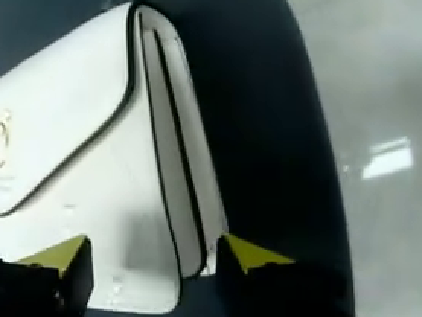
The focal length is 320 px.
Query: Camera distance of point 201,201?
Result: 12.7 cm.
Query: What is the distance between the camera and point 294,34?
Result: 14.6 cm.
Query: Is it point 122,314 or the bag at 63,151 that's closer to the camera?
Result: The bag at 63,151.
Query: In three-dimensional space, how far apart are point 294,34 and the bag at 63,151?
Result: 12.1 cm.
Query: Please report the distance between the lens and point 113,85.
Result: 11.6 cm.
